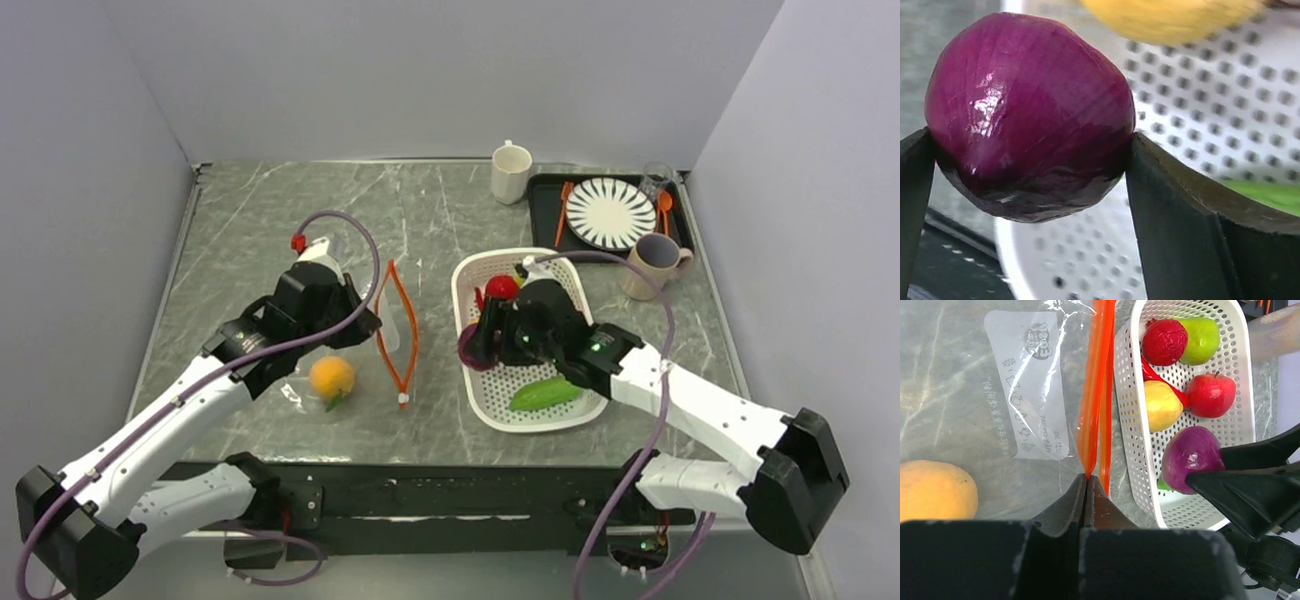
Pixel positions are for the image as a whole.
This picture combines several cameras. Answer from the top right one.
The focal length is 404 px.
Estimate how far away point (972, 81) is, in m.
0.124
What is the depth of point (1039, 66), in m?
0.121
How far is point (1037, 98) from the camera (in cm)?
11.8
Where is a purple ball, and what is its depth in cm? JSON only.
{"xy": [1028, 104], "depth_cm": 11.8}
